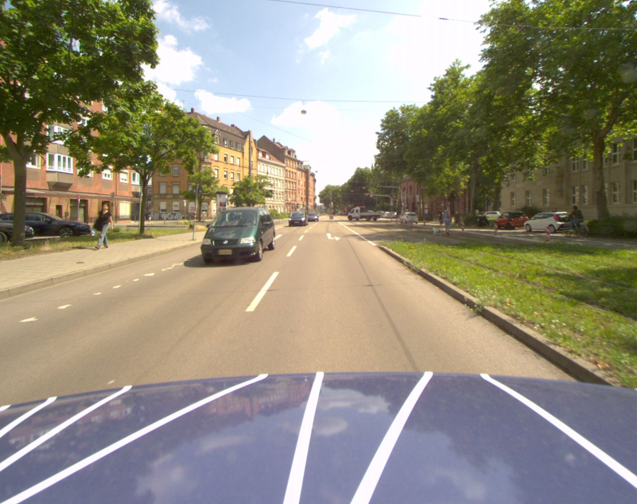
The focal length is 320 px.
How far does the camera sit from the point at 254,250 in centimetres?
958

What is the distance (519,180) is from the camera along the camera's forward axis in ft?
136

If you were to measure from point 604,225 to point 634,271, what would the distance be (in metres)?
13.2

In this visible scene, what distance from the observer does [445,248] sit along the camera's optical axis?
12.5m

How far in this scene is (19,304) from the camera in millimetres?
6543

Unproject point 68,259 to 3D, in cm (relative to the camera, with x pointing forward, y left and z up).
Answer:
(1070, 820, -18)

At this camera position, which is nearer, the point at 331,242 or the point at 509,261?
the point at 509,261

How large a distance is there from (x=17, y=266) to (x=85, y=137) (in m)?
5.73

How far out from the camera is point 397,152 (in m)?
49.0

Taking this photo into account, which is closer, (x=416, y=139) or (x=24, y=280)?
(x=24, y=280)

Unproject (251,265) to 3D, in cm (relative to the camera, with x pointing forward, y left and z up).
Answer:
(1022, 210, -36)

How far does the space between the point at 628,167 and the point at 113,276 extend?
37.4 m

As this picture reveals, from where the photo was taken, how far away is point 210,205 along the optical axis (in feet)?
203

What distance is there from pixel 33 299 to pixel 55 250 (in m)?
6.11

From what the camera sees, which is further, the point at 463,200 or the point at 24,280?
the point at 463,200

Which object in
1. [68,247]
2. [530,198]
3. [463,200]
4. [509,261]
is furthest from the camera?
[463,200]

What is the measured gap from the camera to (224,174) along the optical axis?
6468cm

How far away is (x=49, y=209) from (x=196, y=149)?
23.7 m

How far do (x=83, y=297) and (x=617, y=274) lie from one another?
1178cm

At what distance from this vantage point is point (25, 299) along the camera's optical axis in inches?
270

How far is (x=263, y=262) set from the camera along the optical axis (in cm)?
1057

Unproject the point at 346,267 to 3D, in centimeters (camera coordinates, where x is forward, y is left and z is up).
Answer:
(931, -81, -42)

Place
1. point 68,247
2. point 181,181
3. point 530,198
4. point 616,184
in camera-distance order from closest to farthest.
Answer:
point 68,247 → point 616,184 → point 530,198 → point 181,181
